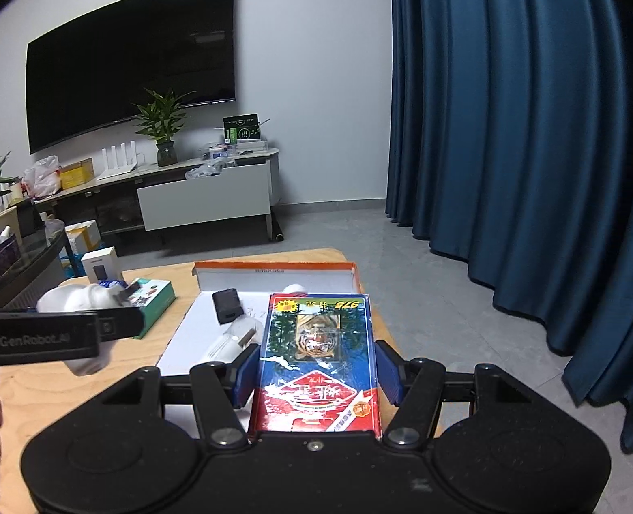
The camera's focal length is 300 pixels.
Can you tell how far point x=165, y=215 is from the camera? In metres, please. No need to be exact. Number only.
1.23
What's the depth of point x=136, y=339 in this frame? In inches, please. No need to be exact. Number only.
13
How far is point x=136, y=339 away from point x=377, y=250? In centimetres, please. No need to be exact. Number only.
123
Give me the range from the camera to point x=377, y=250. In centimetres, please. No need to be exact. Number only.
143
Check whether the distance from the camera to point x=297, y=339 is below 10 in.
Yes.
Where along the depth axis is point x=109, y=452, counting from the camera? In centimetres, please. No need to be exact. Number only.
4
